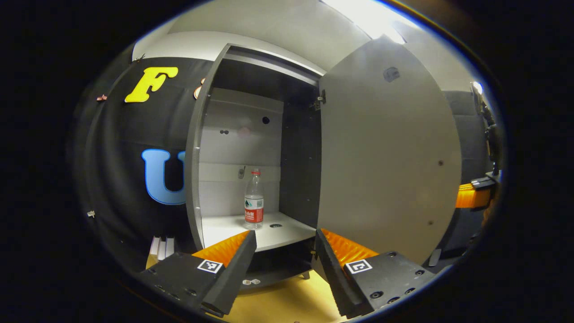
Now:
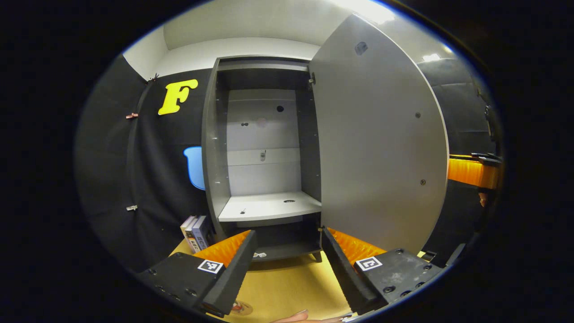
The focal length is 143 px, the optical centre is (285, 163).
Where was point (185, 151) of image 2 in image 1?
[144, 153]
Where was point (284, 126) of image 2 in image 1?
[267, 141]
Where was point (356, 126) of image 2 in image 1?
[376, 159]
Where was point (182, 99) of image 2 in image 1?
[154, 88]
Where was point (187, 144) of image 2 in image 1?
[147, 144]
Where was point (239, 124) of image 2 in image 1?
[218, 130]
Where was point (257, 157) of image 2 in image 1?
[235, 173]
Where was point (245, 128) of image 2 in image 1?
[224, 137]
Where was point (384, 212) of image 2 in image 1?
[395, 235]
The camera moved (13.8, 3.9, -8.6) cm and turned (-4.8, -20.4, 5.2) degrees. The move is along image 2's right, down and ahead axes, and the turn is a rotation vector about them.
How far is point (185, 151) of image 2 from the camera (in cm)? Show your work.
Match in image 1: (144, 153)
Lens distortion: too large to triangulate
Depth ≈ 71.9 cm
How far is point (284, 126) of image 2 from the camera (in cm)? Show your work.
Match in image 1: (267, 141)
Lens distortion: too large to triangulate
Depth ≈ 71.0 cm
